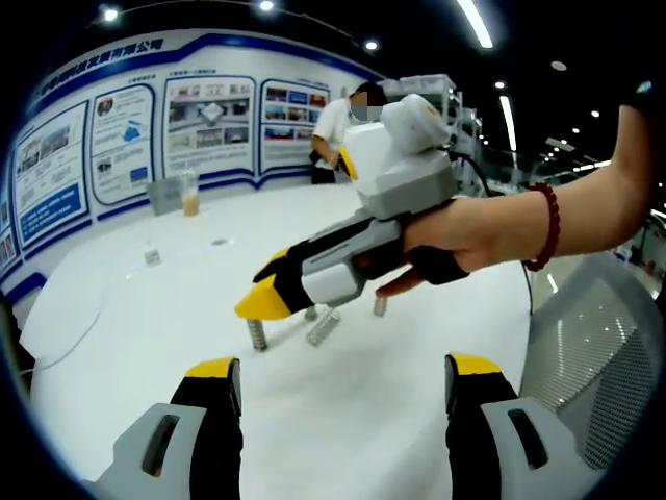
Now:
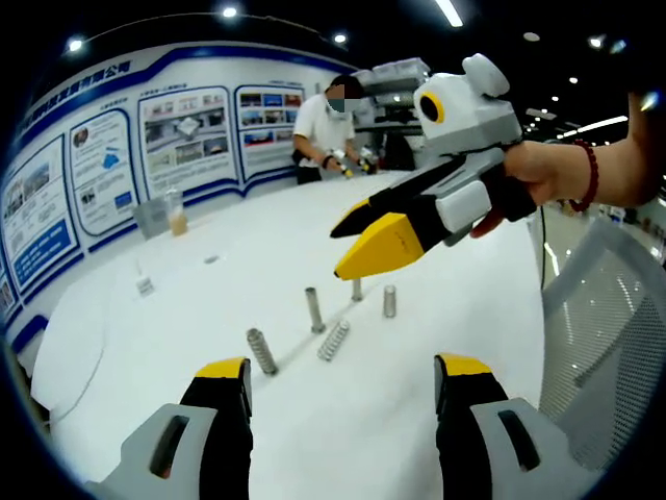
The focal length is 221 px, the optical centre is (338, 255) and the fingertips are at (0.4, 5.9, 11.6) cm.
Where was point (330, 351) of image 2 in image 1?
[320, 337]
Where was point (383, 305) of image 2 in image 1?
[374, 304]
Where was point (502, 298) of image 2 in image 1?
[490, 311]
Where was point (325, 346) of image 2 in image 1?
[314, 332]
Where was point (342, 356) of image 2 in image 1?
[331, 344]
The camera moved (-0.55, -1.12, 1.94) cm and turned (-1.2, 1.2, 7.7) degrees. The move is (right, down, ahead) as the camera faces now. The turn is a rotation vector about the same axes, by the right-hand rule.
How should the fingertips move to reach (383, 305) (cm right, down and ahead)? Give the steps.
Same point in image 1: (374, 304)
Lens distortion: too large to triangulate
Depth by eye ≈ 26.6 cm
Right of the camera ≈ 5.6 cm
Down from the camera ≈ 6.2 cm
Offset = (right, down, depth) - fingertips = (5.6, 6.2, 26.6) - (0.4, 5.9, 11.6) = (5.2, 0.3, 15.0) cm
Between the fingers? no
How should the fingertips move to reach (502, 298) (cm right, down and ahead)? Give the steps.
Same point in image 1: (490, 311)
Lens distortion: too large to triangulate
Depth by eye ≈ 24.7 cm
Right of the camera ≈ 23.2 cm
Down from the camera ≈ 6.1 cm
Offset = (right, down, depth) - fingertips = (23.2, 6.1, 24.7) - (0.4, 5.9, 11.6) = (22.8, 0.2, 13.1) cm
Between the fingers? no
